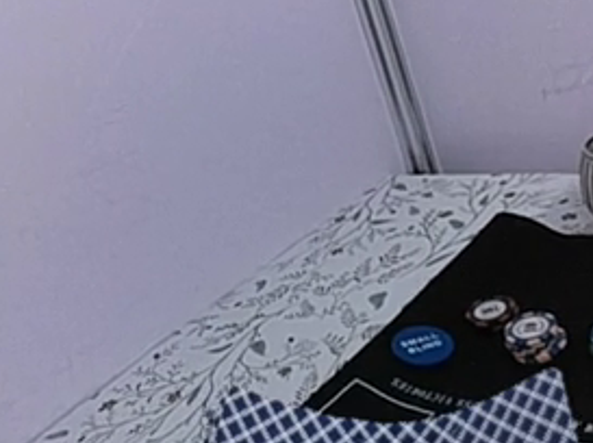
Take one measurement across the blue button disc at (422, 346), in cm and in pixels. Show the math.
Physical size ≈ 4.6 cm
Edge pixels: (394, 346), (452, 346)
Size in pixels = 452 − 394 = 58 px
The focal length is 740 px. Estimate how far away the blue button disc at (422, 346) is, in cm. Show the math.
Depth = focal length × physical size ÷ size in pixels = 740 × 4.6 ÷ 58 = 58.7 cm
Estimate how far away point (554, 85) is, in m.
0.843
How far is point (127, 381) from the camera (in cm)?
68.1
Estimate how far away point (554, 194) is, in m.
0.778
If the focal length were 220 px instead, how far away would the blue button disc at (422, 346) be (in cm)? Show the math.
Depth = focal length × physical size ÷ size in pixels = 220 × 4.6 ÷ 58 = 17.4 cm
